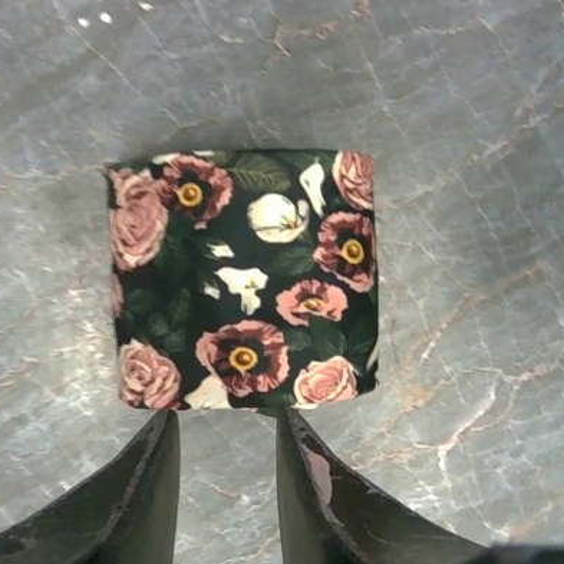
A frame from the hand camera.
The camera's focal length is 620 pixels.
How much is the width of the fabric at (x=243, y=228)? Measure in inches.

Looks like 3.0 in.

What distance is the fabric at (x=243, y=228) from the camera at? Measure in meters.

The camera is 0.167 m from the fabric at (x=243, y=228).

